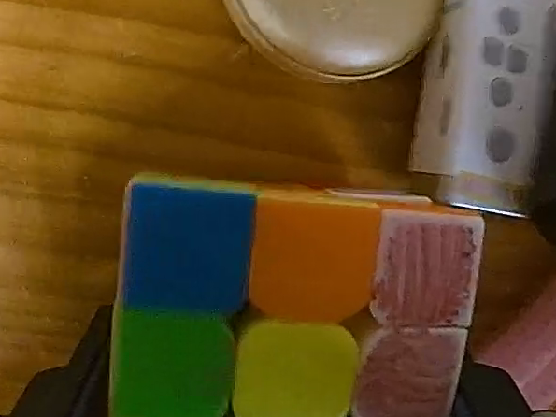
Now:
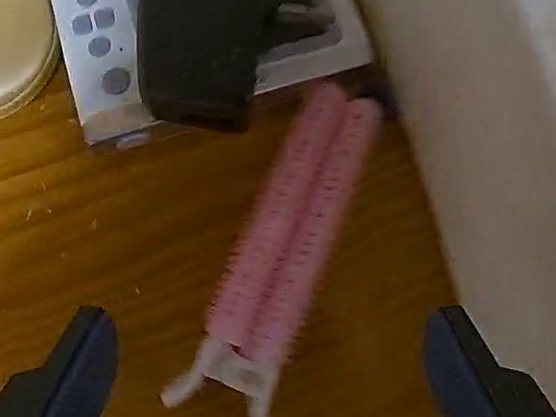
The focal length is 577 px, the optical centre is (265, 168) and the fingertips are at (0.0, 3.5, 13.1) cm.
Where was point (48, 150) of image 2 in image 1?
[333, 143]
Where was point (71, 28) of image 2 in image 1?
[479, 48]
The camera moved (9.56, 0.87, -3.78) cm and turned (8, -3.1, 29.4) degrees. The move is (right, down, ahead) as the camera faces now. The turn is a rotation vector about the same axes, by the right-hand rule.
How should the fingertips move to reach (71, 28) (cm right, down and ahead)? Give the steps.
Match in image 1: (479, 48)
Lens distortion: large, but it has little effect on this depth
With the camera's turn undone = (479, 48) rotated by (-8, 3.1, -29.4) degrees = (441, 30)
Disparity in x = 441 - 71 = 370 px
Pixels from centre = 441 - 265 = 176 px
Depth = (focal length × move right - pixels from centre × move ahead) / disparity = (577 × 9.56 - 176 × (-3.78)) / 370 = (5516.12 - (-665.28)) / 370 = 6181.4 / 370 = 16.7 cm
Right of the camera ≈ -6.0 cm
Down from the camera ≈ -4.3 cm
Offset = (right, down, depth) - fingertips = (-6.0, -4.3, 16.7) - (0.0, 3.5, 13.1) = (-6.0, -7.8, 3.6) cm
Between the fingers? no
